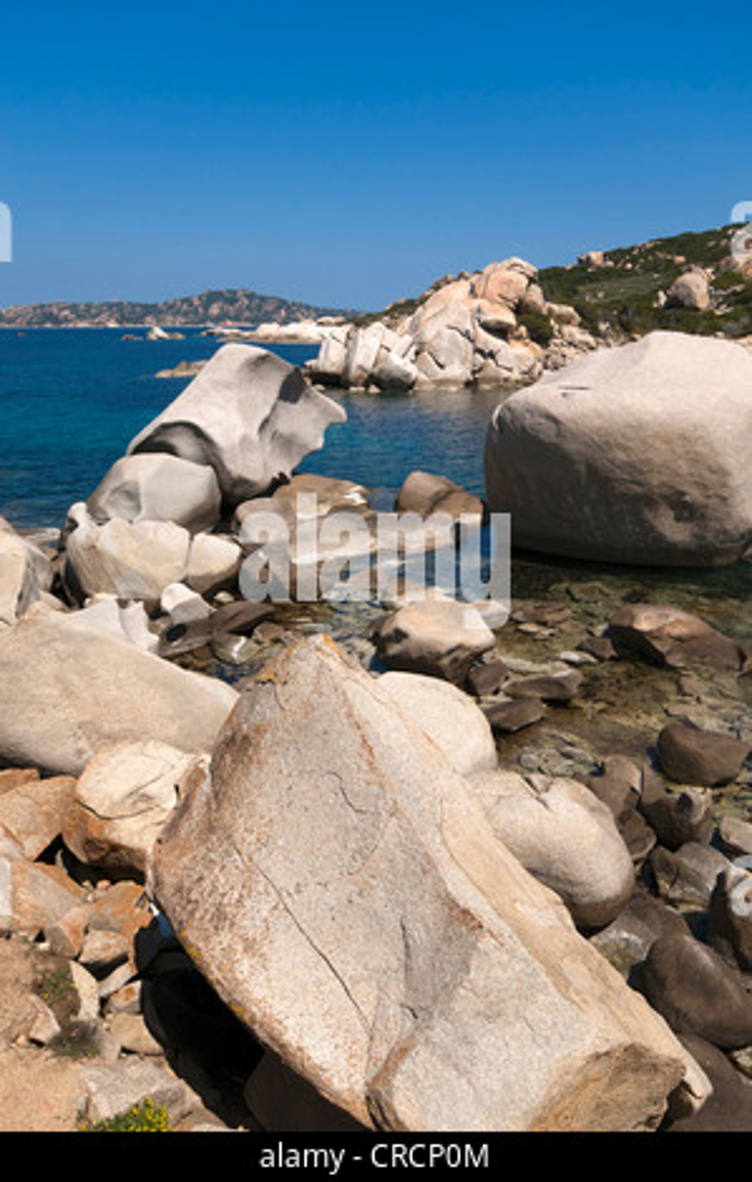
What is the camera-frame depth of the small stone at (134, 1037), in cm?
485.9
